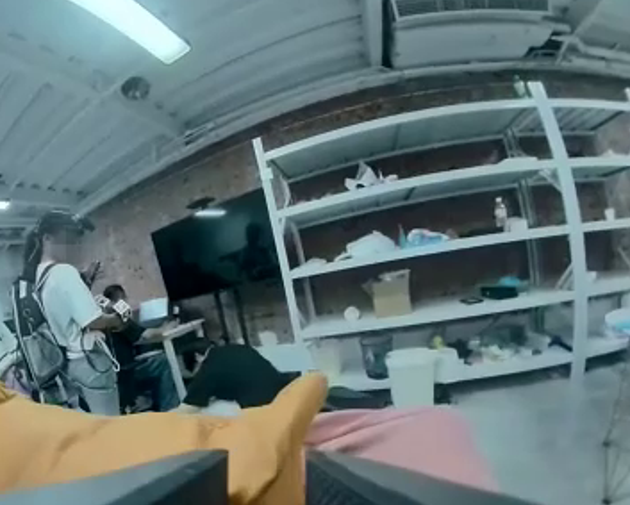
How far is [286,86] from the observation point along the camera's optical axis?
2.569 metres

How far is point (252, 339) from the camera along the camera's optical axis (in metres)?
2.479

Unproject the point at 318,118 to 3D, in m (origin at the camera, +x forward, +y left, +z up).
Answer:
(2.480, -0.058, 1.231)

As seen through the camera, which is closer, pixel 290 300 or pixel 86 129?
pixel 290 300

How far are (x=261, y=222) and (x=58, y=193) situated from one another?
9.840ft

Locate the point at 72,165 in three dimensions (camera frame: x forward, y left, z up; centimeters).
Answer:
(240.9, 270.6, 119.3)

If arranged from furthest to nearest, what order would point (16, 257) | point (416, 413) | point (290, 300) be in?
1. point (16, 257)
2. point (290, 300)
3. point (416, 413)

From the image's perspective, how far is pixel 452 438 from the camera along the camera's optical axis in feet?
0.557

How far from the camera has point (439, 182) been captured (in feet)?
5.671

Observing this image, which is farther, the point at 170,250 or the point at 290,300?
the point at 170,250

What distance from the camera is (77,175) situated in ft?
8.659

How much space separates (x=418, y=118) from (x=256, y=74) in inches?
60.50

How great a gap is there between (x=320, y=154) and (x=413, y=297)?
134.4 cm

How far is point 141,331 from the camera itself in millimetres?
1745

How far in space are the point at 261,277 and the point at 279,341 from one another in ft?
2.335

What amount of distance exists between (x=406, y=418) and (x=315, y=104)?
2.753m

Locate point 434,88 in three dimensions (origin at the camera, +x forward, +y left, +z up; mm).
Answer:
(2304, -1079, 1479)

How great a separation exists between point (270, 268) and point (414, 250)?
3.498ft

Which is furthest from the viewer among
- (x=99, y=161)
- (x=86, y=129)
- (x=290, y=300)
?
(x=99, y=161)

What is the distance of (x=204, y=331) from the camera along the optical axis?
2540 millimetres

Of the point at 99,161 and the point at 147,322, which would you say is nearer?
the point at 147,322

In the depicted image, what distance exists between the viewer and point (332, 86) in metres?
2.321

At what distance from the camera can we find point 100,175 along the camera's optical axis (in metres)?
2.914
